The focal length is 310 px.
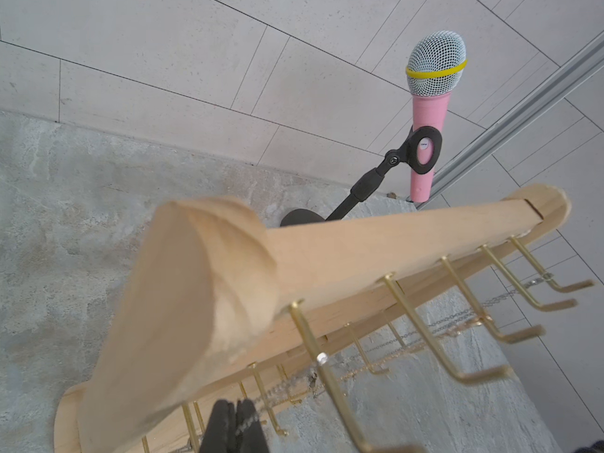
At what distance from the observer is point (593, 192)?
633 mm

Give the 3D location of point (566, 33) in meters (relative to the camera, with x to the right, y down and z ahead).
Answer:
(0.401, -0.283, 0.595)

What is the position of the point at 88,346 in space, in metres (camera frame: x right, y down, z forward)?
(-0.193, 0.102, 0.249)

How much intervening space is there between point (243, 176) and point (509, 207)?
38.7 centimetres

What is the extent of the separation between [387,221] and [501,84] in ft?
2.171

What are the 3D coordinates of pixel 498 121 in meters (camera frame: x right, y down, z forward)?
(0.376, -0.193, 0.719)

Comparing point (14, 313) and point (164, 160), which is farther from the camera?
point (164, 160)

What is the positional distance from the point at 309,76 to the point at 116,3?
26.9 cm

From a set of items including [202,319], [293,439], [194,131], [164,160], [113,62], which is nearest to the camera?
[202,319]

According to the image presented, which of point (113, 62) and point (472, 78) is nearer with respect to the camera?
point (113, 62)

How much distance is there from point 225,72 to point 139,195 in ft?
0.654

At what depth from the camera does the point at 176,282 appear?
0.158 ft

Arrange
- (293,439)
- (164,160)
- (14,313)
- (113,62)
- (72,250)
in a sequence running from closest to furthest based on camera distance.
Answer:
(14,313)
(72,250)
(293,439)
(113,62)
(164,160)

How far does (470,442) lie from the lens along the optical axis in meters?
0.473

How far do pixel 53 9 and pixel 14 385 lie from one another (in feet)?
1.158

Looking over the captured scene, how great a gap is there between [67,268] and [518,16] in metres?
0.680

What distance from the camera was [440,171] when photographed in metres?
0.793

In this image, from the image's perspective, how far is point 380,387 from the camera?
0.431 meters

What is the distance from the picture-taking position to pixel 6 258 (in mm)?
242

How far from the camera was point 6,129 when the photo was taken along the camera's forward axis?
1.002 feet

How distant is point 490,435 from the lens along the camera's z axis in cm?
50.6

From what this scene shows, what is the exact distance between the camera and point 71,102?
361mm

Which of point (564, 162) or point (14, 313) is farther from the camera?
point (564, 162)
